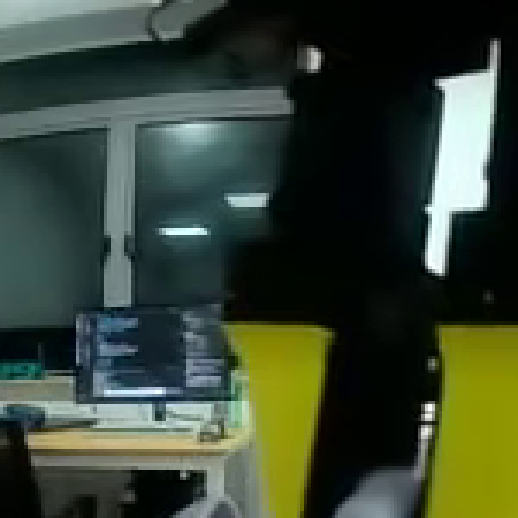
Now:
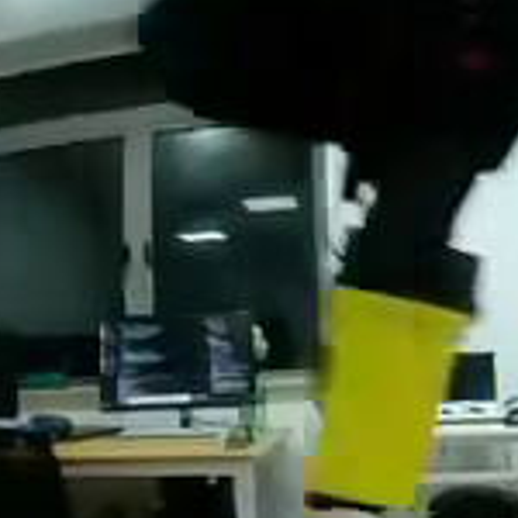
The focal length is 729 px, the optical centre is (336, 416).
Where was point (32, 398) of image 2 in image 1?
[7, 388]
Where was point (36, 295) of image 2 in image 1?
[14, 284]
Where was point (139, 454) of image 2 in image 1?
[112, 446]
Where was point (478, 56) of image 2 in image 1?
moved
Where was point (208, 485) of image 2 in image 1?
[180, 479]
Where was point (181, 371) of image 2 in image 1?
[155, 364]
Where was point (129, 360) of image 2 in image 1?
[104, 352]
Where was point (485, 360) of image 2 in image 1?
hidden
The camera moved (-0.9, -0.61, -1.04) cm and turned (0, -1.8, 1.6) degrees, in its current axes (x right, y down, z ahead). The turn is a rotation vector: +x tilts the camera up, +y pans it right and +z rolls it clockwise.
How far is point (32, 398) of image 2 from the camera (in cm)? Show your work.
In image 1: (7, 388)
Lens distortion: too large to triangulate
Depth by eye ≈ 291.0 cm
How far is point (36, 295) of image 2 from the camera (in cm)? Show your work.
In image 1: (14, 284)
Lens distortion: too large to triangulate
Depth by eye ≈ 300.7 cm
